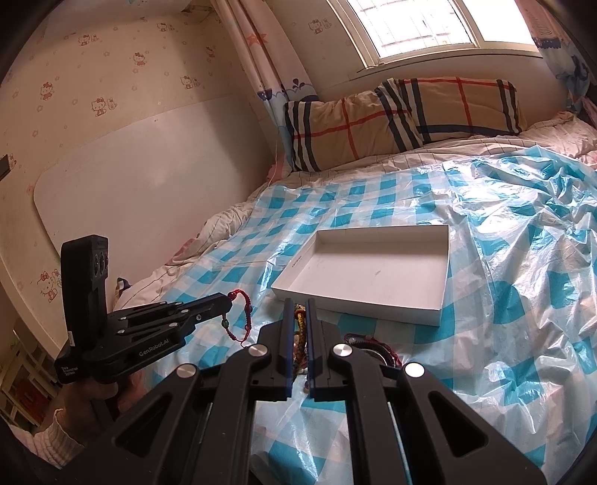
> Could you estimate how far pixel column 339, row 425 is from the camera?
17.2 cm.
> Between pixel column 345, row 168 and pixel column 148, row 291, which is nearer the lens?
Pixel column 148, row 291.
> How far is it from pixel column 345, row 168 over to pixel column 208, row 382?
102.2 cm.
